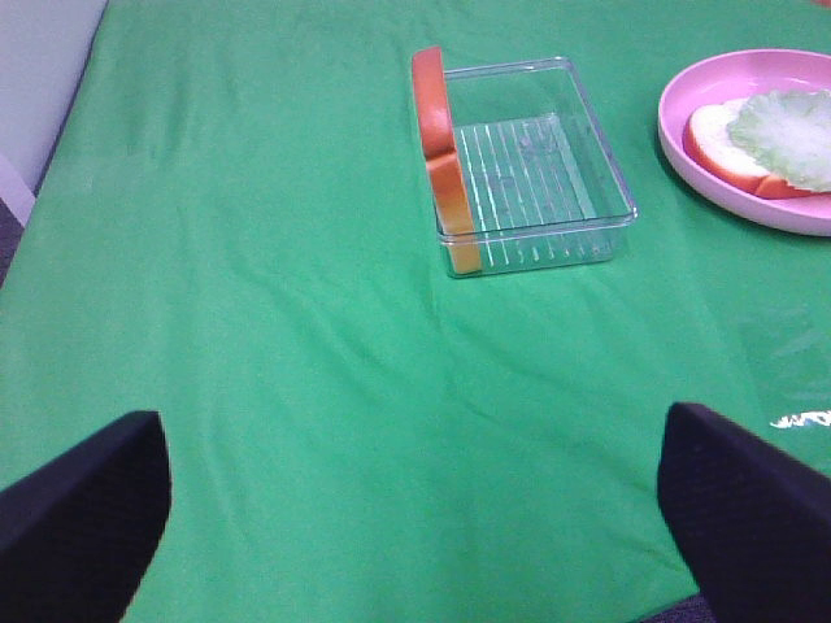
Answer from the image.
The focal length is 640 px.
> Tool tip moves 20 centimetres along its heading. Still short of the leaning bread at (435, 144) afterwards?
Yes
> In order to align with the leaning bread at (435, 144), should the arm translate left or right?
right
